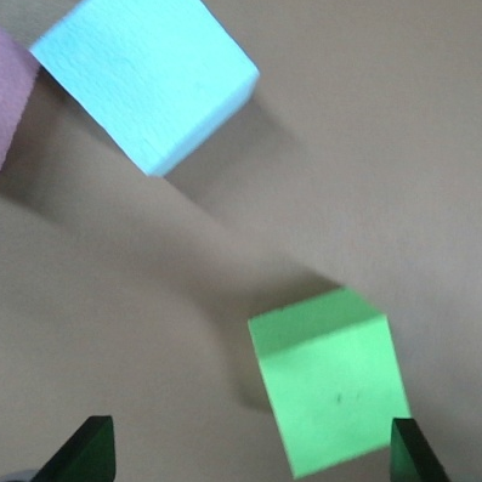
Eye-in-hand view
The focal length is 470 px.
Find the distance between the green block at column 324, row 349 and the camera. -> Close to 20.4cm.
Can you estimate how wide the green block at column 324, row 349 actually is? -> Around 5.9cm, I'd say.
